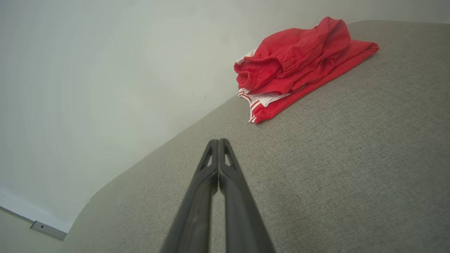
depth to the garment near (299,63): 24 centimeters
